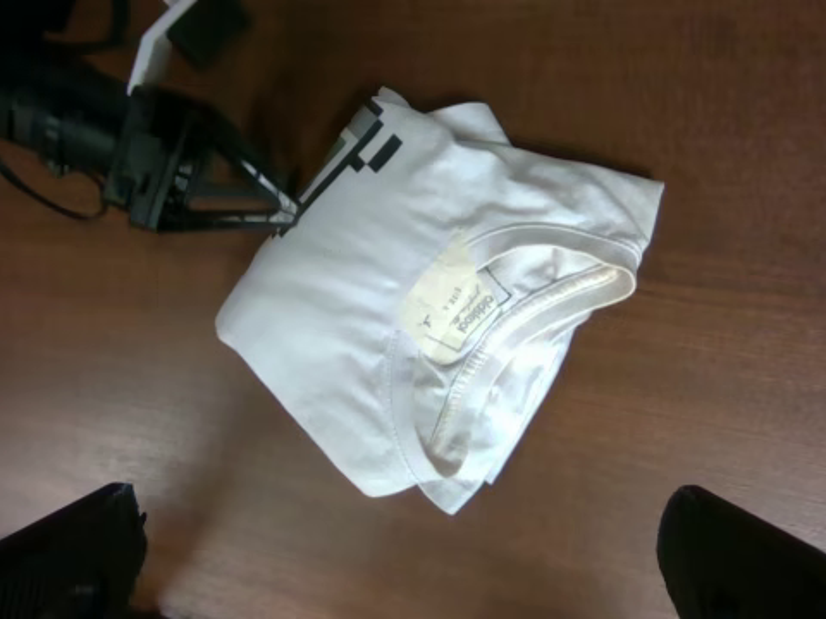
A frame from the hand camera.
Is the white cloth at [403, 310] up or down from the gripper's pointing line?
Down.
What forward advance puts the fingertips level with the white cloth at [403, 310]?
9.7 in.
